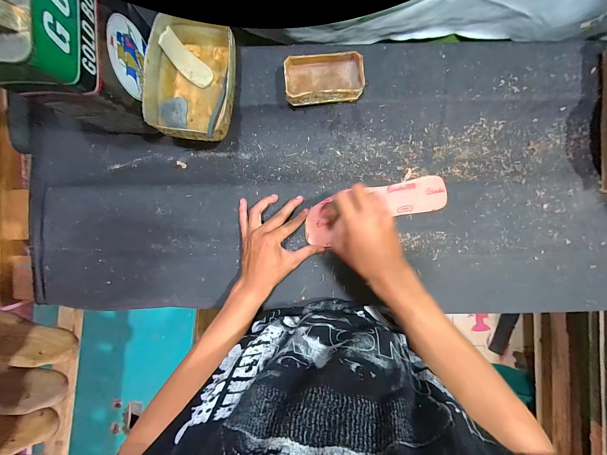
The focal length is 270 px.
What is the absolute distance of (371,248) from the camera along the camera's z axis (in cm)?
35.8

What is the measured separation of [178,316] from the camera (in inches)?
29.00

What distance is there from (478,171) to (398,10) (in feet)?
1.501

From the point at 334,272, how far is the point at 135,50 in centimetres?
46.0

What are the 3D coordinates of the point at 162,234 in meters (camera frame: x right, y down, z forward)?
(-0.248, 0.013, 0.485)

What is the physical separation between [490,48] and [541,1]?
34.2 cm

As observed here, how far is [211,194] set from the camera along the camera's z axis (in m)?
0.485

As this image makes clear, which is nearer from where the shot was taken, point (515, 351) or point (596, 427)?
point (596, 427)

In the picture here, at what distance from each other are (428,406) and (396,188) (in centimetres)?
32.2

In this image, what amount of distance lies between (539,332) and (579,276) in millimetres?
921

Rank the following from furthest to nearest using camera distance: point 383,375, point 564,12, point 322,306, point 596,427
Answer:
1. point 596,427
2. point 564,12
3. point 322,306
4. point 383,375

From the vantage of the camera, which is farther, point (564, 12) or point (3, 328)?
point (564, 12)

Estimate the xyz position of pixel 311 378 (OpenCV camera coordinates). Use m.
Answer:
(0.007, 0.135, 0.244)

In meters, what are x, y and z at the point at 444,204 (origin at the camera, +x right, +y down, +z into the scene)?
(0.240, -0.039, 0.469)

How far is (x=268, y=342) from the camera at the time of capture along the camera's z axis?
329 millimetres

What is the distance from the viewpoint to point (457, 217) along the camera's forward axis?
0.477m

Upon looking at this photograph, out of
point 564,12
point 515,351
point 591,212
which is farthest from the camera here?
point 515,351

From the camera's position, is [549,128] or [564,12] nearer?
[549,128]

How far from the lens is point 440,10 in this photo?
672 millimetres

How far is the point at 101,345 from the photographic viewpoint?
28.80 inches

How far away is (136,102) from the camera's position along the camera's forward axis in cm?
40.4

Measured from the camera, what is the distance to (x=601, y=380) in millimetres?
754
